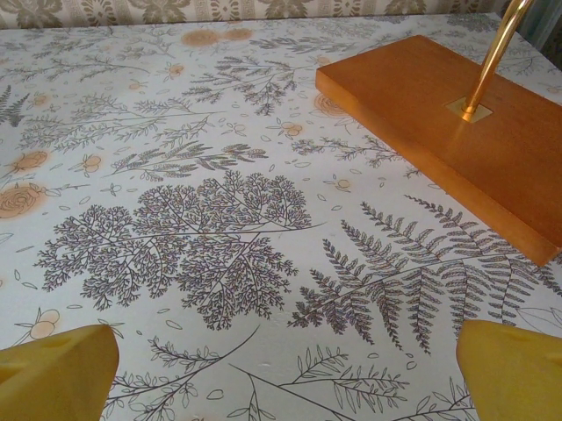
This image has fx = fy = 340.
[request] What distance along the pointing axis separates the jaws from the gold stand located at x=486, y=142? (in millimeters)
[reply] Roughly 151 millimeters.
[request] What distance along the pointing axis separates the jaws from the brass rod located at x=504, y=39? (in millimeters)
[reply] Roughly 159 millimeters.
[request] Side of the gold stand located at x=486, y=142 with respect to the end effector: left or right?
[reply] Right.
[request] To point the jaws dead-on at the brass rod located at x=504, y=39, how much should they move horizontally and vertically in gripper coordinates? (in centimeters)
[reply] Right by 13.3 centimeters, then up by 7.9 centimeters.
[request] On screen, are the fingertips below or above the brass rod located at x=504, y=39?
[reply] Below.
